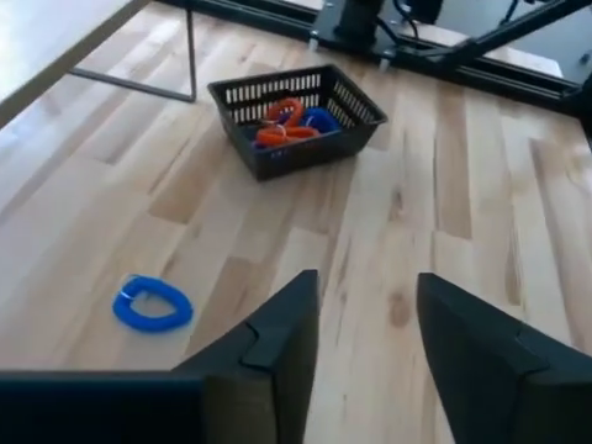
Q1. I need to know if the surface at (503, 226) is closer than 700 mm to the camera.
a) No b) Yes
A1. b

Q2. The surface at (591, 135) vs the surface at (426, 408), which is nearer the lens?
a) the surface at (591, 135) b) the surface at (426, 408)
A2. b

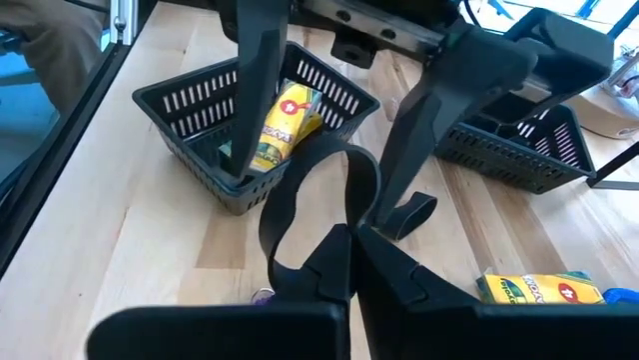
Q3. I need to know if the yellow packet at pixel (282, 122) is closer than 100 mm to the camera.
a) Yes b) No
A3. b

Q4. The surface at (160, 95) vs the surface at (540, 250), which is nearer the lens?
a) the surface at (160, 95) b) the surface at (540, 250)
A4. a

